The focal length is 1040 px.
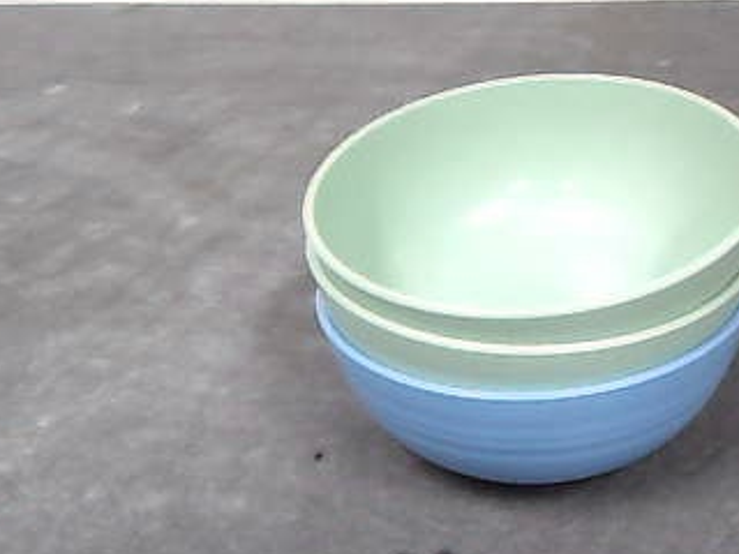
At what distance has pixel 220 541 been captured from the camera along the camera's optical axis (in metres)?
0.32

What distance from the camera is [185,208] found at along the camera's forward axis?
0.54 m

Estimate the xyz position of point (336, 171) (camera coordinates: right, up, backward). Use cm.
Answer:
(-1.0, 3.2, -32.6)

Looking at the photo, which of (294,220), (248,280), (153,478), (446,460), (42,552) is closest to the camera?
(446,460)

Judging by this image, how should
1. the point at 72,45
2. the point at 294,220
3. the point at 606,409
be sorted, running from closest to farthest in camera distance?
the point at 606,409
the point at 294,220
the point at 72,45

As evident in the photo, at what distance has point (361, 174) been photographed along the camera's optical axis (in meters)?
0.34

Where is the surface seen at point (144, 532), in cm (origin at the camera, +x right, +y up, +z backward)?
(-7.1, -8.0, -32.5)

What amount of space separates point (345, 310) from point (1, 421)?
171 mm

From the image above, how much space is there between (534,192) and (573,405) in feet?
0.36

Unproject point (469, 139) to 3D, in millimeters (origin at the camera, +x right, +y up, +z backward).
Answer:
(34, 46, -353)

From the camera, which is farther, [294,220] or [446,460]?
[294,220]

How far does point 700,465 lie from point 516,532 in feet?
0.21

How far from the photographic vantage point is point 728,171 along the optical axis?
0.30 meters

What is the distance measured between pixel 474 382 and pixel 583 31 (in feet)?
1.58

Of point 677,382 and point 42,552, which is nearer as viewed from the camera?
point 677,382

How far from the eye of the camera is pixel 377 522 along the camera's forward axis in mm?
315

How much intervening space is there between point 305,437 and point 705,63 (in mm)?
385

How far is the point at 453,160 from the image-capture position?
355 mm

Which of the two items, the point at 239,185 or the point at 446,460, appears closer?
the point at 446,460

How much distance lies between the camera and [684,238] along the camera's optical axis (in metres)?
0.32

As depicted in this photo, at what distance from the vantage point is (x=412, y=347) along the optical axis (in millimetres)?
273

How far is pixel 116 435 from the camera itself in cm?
37.3

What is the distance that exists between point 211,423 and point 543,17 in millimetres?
466
